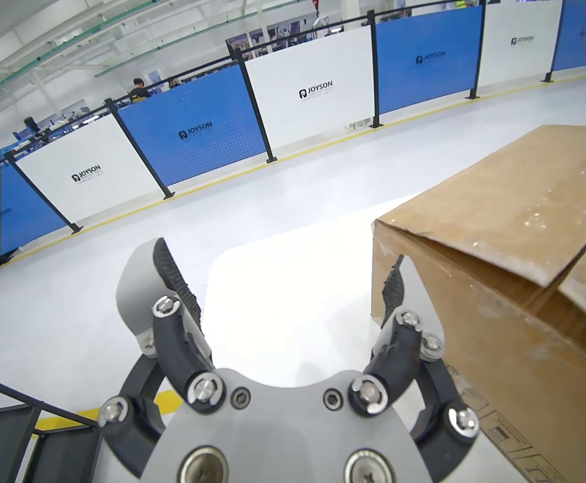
greater camera distance (the spot at pixel (302, 115), the spot at pixel (160, 77)) = spot at pixel (160, 77)
greater camera distance (the spot at pixel (175, 220), the spot at pixel (230, 144)) = spot at pixel (230, 144)
depth to the spot at pixel (266, 136) (meters) = 2.66
distance from the spot at pixel (310, 132) to the spot at pixel (230, 144) (meters) = 1.01
depth to the spot at pixel (239, 177) (meters) = 2.65
the spot at pixel (310, 132) camera range (meters) = 2.73
